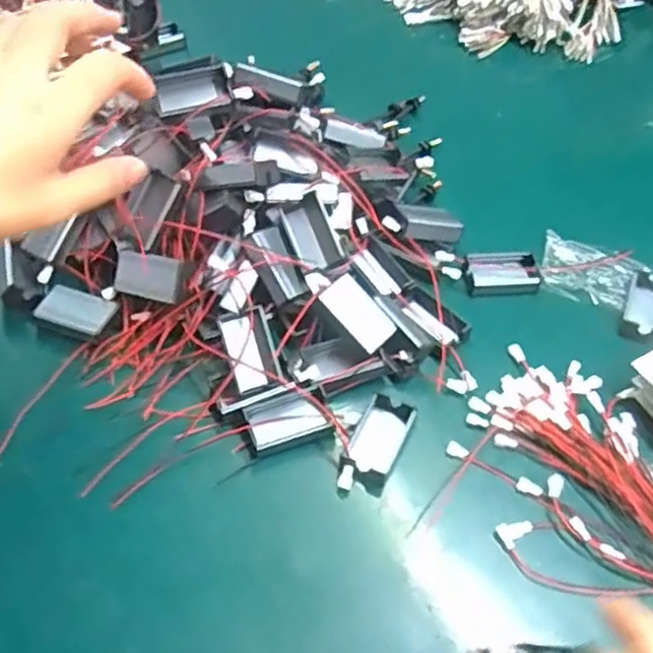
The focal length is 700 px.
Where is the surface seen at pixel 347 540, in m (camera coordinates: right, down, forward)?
(0.012, 0.122, 0.404)

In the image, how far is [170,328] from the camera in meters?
0.470

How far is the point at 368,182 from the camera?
52.4 centimetres

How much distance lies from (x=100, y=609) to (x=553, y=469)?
0.269 metres

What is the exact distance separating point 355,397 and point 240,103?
8.43 inches

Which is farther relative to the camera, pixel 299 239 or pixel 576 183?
pixel 576 183

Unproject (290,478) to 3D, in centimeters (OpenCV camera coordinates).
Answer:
(-2.1, 9.1, 42.6)

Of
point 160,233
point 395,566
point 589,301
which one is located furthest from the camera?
point 589,301

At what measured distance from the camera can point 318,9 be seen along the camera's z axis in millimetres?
855

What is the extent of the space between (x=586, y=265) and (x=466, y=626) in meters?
0.282

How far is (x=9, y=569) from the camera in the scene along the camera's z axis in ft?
1.278

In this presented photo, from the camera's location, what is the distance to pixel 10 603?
14.90 inches

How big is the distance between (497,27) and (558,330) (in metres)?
0.356

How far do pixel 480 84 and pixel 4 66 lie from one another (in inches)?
21.42

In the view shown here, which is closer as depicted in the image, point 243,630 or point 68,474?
point 243,630

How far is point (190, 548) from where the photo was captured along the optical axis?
15.65 inches

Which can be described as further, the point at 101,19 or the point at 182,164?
the point at 182,164

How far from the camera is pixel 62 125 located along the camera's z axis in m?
0.307

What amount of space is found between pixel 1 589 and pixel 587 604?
0.313m

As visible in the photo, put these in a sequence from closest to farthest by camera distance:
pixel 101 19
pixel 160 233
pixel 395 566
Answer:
pixel 101 19, pixel 395 566, pixel 160 233

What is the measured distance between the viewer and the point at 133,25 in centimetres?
62.6

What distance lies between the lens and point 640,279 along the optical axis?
0.511 m

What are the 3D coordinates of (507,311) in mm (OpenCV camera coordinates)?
(132, -11, 511)
